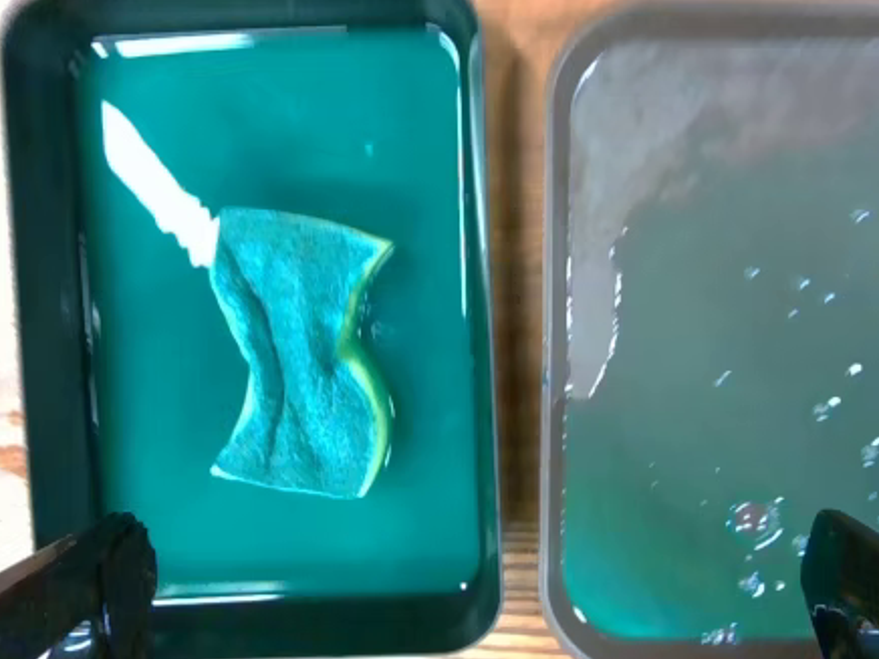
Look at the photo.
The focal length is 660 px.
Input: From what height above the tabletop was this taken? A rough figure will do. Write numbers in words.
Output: Two hundred ninety-four millimetres
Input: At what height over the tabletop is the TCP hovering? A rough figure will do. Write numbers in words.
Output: Two hundred millimetres
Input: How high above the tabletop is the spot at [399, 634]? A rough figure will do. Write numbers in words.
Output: Twenty-five millimetres
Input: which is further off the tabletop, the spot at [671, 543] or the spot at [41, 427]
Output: The spot at [41, 427]
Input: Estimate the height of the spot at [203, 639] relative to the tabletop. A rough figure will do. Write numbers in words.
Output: Twenty-four millimetres
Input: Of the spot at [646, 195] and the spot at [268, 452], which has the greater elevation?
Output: The spot at [268, 452]
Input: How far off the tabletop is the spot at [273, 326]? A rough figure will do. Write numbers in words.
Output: Thirty-one millimetres
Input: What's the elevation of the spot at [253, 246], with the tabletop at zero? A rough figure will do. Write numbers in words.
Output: Thirty-two millimetres
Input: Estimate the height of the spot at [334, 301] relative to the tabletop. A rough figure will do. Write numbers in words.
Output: Thirty-one millimetres
